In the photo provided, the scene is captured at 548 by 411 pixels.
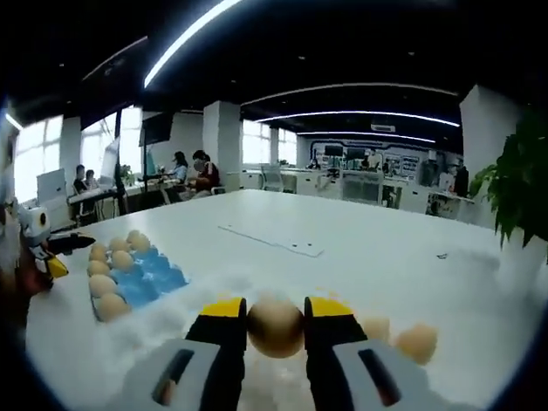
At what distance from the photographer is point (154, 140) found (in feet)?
5.315

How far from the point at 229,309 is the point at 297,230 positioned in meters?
0.400

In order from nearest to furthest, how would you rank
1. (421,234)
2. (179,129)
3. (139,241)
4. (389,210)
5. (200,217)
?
(139,241)
(421,234)
(200,217)
(389,210)
(179,129)

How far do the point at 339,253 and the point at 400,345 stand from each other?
0.259 metres

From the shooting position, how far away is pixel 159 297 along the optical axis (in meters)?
0.166

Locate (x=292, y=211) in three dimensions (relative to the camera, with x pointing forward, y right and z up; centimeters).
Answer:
(67.9, 6.9, -2.3)

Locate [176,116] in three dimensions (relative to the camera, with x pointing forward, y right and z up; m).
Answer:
(4.103, -2.657, 2.463)

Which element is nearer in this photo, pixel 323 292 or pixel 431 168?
pixel 323 292

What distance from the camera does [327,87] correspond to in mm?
3123

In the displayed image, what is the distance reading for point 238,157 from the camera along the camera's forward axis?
4.739 m

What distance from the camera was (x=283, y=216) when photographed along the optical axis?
1.999ft

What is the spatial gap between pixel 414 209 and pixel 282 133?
196.79 inches

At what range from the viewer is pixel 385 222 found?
0.547 metres

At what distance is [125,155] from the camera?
3.216 m

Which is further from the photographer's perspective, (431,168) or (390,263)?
(431,168)

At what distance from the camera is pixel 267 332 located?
0.087 meters

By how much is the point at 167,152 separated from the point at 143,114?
1.283 meters
